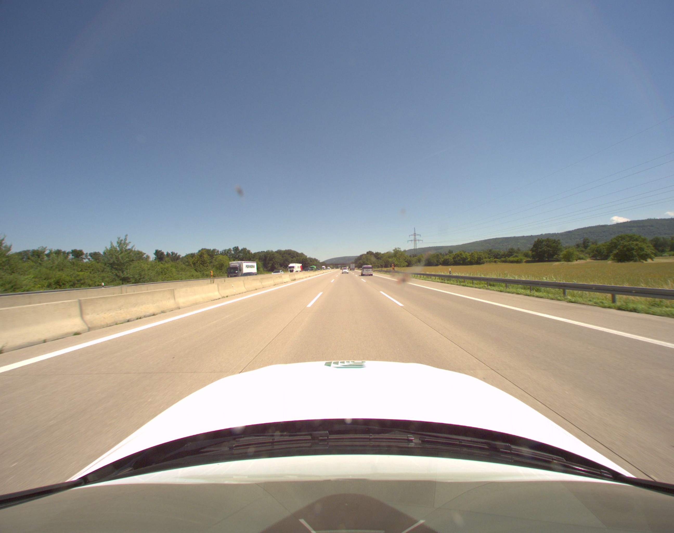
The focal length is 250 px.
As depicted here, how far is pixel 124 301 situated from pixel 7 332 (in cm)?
276

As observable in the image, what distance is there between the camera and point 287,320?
7.40 meters

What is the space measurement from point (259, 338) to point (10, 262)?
38.5 m

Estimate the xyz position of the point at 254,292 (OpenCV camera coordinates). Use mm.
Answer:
(-5575, 1768, 16192)

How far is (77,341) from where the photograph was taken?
5.50m

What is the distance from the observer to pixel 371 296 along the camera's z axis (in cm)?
1304

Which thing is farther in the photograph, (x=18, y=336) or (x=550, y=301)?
(x=550, y=301)

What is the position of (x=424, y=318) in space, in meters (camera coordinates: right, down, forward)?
(2.39, 1.53, 7.32)

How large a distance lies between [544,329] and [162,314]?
37.3ft

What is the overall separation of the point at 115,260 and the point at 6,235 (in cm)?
954

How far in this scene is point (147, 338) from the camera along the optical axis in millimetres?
5691

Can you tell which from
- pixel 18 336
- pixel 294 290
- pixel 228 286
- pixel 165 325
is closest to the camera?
pixel 18 336

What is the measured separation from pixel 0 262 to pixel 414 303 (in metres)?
40.3

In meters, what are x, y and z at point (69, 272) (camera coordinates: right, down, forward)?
(-31.82, 0.90, 29.47)

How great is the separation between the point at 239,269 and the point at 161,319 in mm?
42679

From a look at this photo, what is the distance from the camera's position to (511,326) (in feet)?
20.4

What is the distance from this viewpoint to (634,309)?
315 inches

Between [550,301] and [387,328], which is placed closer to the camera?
[387,328]

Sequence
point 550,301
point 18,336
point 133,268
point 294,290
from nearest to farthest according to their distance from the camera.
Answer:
point 18,336 < point 550,301 < point 294,290 < point 133,268

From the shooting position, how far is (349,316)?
788 centimetres

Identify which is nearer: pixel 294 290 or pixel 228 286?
pixel 228 286

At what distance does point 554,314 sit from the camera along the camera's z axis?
757 centimetres

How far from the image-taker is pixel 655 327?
5878mm
